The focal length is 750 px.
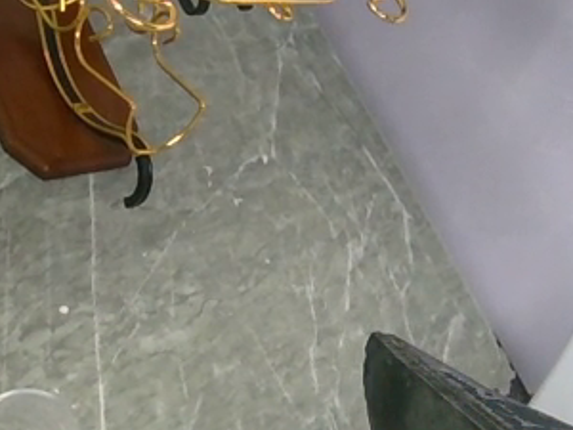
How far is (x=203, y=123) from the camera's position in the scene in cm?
77.5

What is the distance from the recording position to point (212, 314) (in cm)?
66.9

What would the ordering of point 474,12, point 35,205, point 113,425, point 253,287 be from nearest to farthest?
point 113,425
point 35,205
point 253,287
point 474,12

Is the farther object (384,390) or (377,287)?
(377,287)

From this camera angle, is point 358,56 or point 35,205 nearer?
point 35,205

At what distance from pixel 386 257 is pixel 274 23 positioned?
0.313 m

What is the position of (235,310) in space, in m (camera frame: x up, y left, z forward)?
(-0.088, 0.047, 0.687)

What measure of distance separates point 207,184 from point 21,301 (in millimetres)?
238

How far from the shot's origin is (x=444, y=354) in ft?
2.701

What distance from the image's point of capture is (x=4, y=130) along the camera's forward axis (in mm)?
617

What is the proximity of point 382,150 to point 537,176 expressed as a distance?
0.172 m

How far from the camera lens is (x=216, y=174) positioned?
0.752 metres

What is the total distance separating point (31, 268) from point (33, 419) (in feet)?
0.737

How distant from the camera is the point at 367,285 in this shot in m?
0.803

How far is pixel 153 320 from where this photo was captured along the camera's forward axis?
63.1cm

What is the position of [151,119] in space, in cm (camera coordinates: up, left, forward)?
(9.5, 13.4, 73.7)

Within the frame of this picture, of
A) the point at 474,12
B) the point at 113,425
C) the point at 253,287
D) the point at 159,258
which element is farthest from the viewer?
the point at 474,12

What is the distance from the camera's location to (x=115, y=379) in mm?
583

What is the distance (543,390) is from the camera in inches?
22.04

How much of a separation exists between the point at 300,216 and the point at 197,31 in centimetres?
23.9

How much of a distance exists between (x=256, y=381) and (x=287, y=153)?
270 mm

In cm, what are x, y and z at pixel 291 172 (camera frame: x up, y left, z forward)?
(4.4, -0.3, 81.8)

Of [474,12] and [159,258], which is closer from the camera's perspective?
[159,258]
